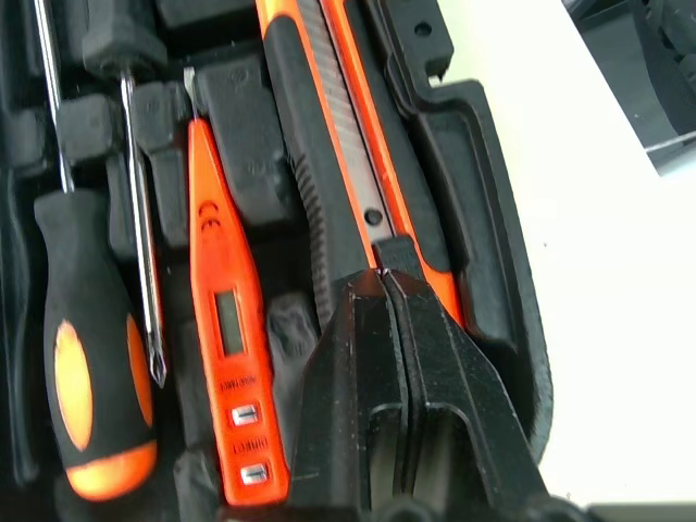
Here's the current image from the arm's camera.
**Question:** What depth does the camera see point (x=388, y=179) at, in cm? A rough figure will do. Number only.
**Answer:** 11

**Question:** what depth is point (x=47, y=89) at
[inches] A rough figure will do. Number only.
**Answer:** 6

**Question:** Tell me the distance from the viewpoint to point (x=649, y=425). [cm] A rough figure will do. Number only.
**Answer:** 12

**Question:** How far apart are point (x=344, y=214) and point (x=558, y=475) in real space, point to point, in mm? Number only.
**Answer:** 95

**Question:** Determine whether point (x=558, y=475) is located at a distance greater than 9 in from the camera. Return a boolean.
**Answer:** False

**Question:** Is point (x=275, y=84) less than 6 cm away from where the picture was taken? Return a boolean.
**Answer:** False

